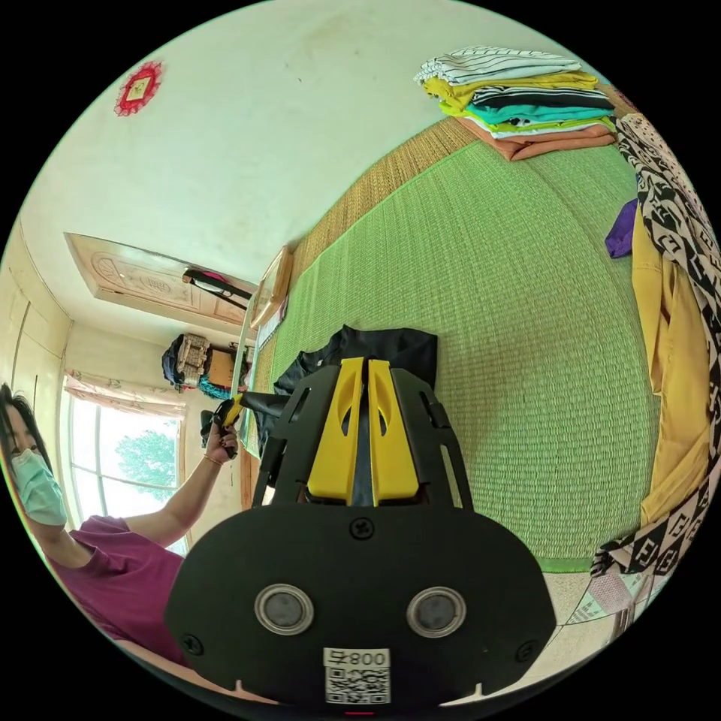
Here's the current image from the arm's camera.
The estimated depth of the spot at (345, 326) from the camera is 47.9 cm.
The estimated depth of the spot at (337, 295) from the camera is 56.3 cm.
The estimated depth of the spot at (492, 435) from the camera is 21.6 cm.
The estimated depth of the spot at (532, 352) from the camera is 19.8 cm.
The estimated depth of the spot at (481, 327) from the camera is 25.5 cm.
The estimated depth of the spot at (495, 407) from the camera is 22.2 cm.
